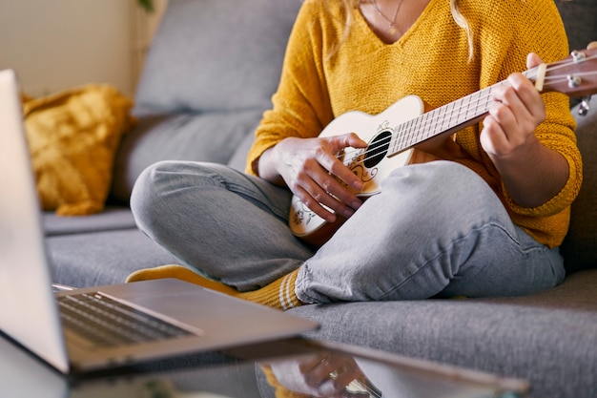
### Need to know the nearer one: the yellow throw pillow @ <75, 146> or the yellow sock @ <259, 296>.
The yellow sock, by the look of it.

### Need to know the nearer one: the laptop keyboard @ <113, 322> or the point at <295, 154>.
The laptop keyboard @ <113, 322>, by the look of it.

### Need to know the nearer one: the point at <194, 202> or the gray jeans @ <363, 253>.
The gray jeans @ <363, 253>, by the look of it.

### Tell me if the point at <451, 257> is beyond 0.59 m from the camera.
Yep.

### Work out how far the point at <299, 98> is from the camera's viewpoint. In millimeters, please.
1913 mm, roughly.

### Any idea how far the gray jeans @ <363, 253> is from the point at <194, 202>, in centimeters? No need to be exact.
Looks like 35 cm.

